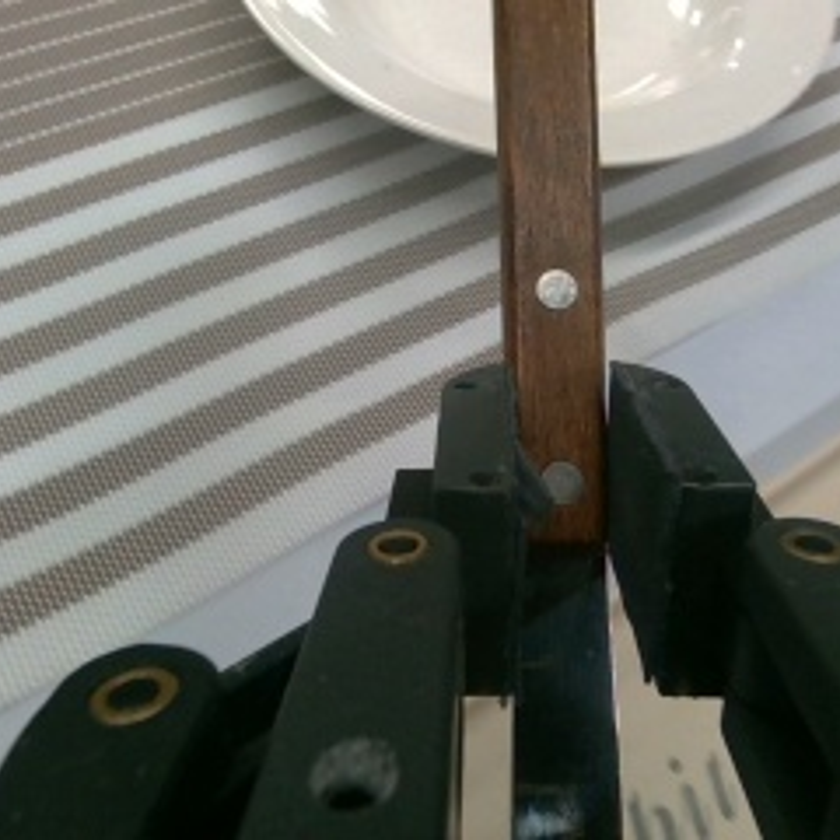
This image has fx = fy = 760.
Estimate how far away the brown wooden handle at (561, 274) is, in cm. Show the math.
Actual span ≈ 1.3 cm
Opposite edges: (501, 276), (599, 273)
Span in pixels = sqrt((599 - 501)^2 + (276 - 273)^2) = 98 px
Distance from the camera = focal length * actual span / span in pixels = 760 * 1.3 / 98 = 10.1 cm
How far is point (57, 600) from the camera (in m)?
0.18
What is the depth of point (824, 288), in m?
0.25
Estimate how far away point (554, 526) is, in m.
0.10
